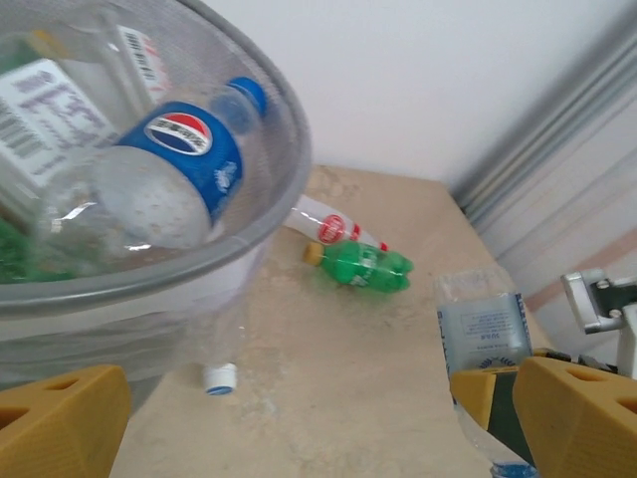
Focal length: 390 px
### To extend this photo's scene beyond the Pepsi bottle @ (144, 199), continuing away from the gripper, should I add canvas on the right or left edge?
left

### Would a left-to-right scan of this photo reach the Pepsi bottle @ (144, 199) before the green bottle @ (352, 263)?
yes

### Which of the green bottle @ (352, 263) or the Pepsi bottle @ (144, 199) could the wrist camera touch with a longer straight move?
the green bottle

### If the two were slid sideways, each keeping its distance from the camera, until they overlapped in the picture, which of the Pepsi bottle @ (144, 199) or the green bottle @ (352, 263) would be on top?
the Pepsi bottle

